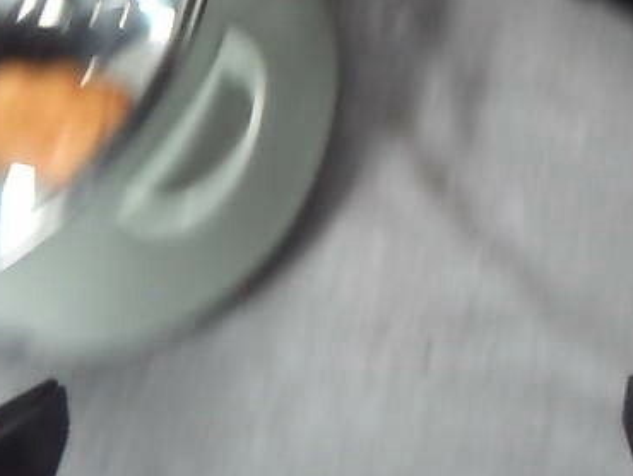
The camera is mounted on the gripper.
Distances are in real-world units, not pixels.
The vector from the spot at x=329, y=274 to the spot at x=580, y=184 has a length of 0.123m.
Between the spot at x=580, y=184 and the spot at x=36, y=365, the object deeper in the scene is the spot at x=36, y=365.
The spot at x=543, y=413 lies at roughly 0.312m from the camera.
Seen from the camera, the spot at x=592, y=362 lies at a depth of 0.312m.
The spot at x=591, y=105 lies at roughly 0.346m from the camera.
